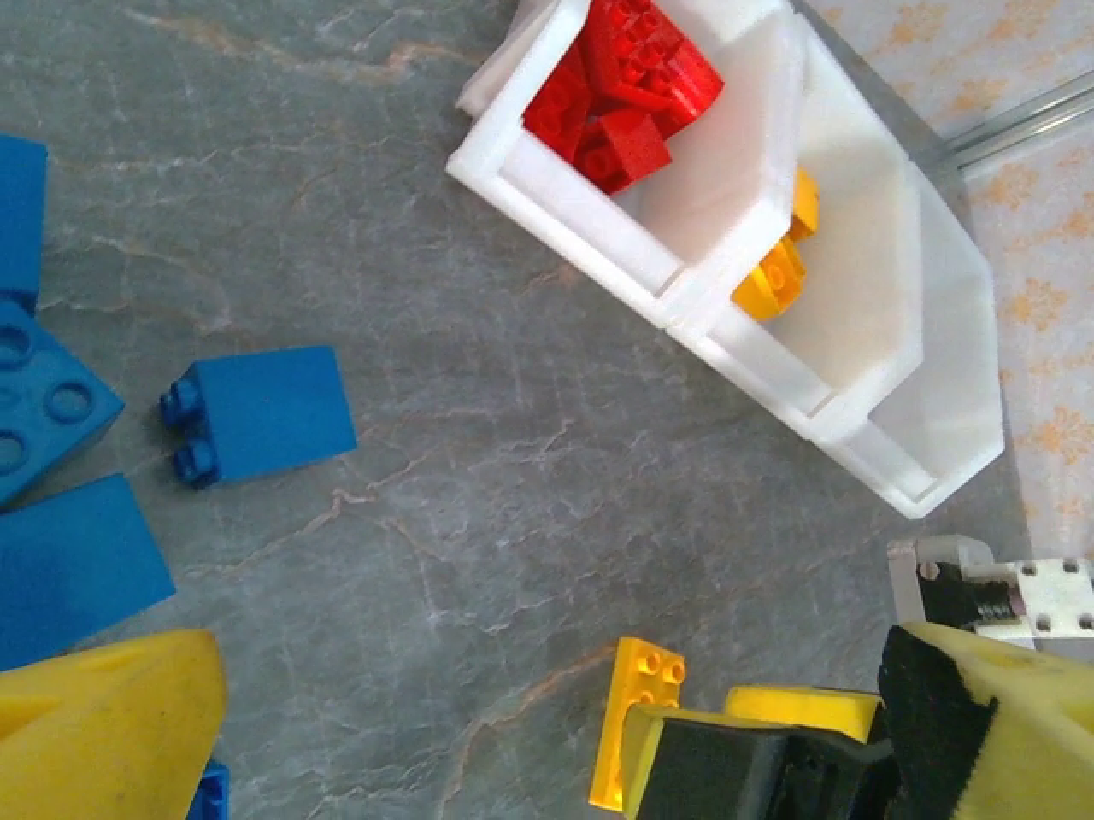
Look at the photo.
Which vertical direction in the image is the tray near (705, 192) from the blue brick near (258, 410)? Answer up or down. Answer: up
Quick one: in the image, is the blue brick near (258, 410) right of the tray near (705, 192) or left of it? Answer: left
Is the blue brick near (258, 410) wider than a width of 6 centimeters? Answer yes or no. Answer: no
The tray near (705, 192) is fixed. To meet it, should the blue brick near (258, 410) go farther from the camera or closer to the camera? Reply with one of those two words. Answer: farther
